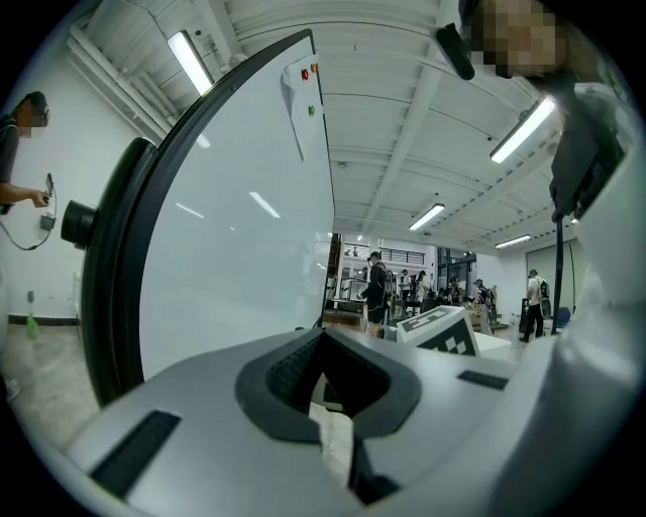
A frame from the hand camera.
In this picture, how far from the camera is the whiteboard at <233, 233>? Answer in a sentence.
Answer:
The camera sees the whiteboard at <233, 233> at a depth of 161 millimeters.
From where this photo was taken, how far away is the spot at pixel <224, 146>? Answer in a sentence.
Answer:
The distance from the camera to the spot at pixel <224, 146> is 119 millimeters.
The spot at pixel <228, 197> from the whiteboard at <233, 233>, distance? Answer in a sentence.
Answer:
The actual distance between the spot at pixel <228, 197> and the whiteboard at <233, 233> is close to 41 millimeters.
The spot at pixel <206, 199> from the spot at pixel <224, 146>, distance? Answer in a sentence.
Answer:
From the spot at pixel <206, 199> to the spot at pixel <224, 146> it is 60 millimeters.
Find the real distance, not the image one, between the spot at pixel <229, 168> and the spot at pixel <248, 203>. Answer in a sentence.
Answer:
Between the spot at pixel <229, 168> and the spot at pixel <248, 203>, the distance is 52 millimeters.
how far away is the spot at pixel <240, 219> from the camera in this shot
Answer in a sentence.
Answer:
The distance from the camera to the spot at pixel <240, 219> is 170 millimeters.
